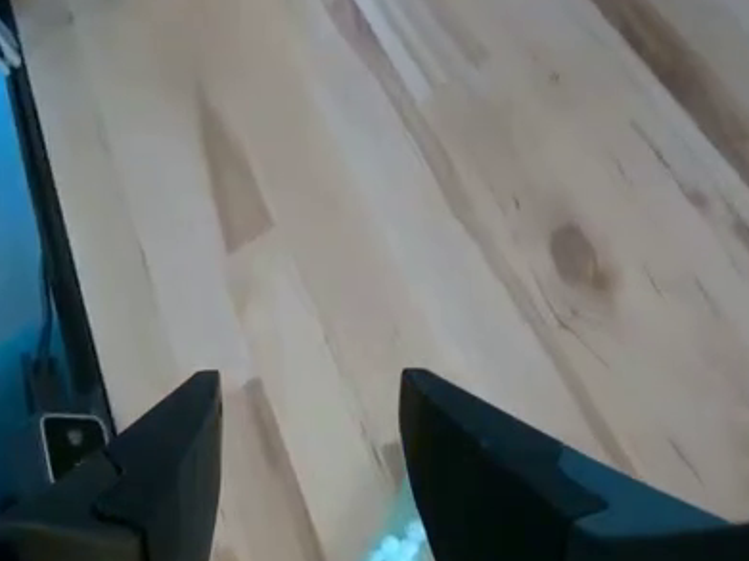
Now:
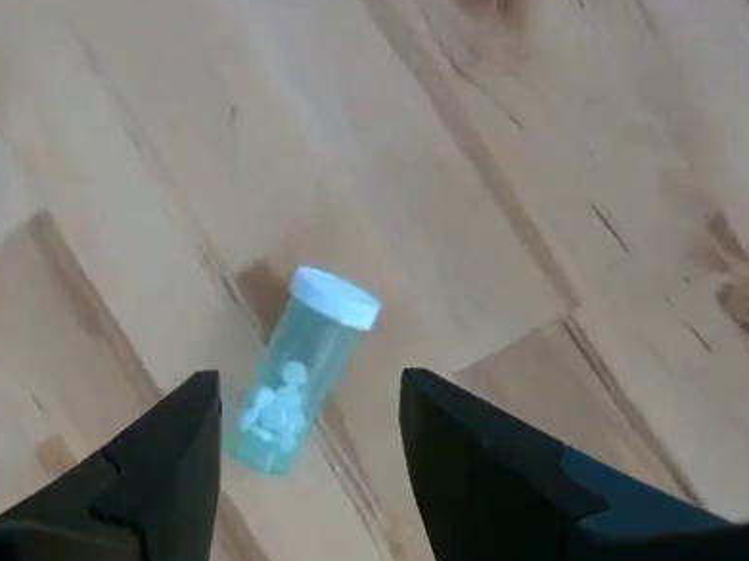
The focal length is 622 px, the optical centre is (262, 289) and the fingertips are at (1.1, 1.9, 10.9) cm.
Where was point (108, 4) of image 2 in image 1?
[325, 254]
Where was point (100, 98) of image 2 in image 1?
[309, 311]
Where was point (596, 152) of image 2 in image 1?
[671, 395]
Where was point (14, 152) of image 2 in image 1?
[246, 337]
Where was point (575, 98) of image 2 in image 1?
[653, 353]
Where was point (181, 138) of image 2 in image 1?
[358, 344]
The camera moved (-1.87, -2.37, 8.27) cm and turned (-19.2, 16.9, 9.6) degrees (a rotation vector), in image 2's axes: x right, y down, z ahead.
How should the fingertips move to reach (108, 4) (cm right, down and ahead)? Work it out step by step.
In image 1: (325, 254)
Lens distortion: small, but the parallax is too slight for a reliable depth
Estimated depth: about 19.9 cm
Right of the camera = (x - centre x) * depth / focal length = (108 - 262) * 19.9 / 622 = -4.9 cm
Down from the camera = (y - centre y) * depth / focal length = (4 - 289) * 19.9 / 622 = -9.1 cm
Offset = (right, down, depth) - fingertips = (-4.9, -9.1, 19.9) - (1.1, 1.9, 10.9) = (-6.0, -11.0, 9.0) cm
If I closed now, would that point be between the fingertips? no
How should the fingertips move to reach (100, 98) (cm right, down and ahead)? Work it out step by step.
In image 1: (309, 311)
Lens distortion: small
Corrected for the turn = (309, 311) rotated by (19.2, -16.9, -9.6) degrees = (105, 102)
Disparity in x = 105 - 100 = 5 px, too small to triangulate
Estimated depth: about 20.3 cm
Right of the camera = (x - centre x) * depth / focal length = (100 - 262) * 20.3 / 622 = -5.3 cm
Down from the camera = (y - centre y) * depth / focal length = (98 - 289) * 20.3 / 622 = -6.2 cm
Offset = (right, down, depth) - fingertips = (-5.3, -6.2, 20.3) - (1.1, 1.9, 10.9) = (-6.4, -8.1, 9.4) cm
If I closed now, would that point be between the fingertips? no
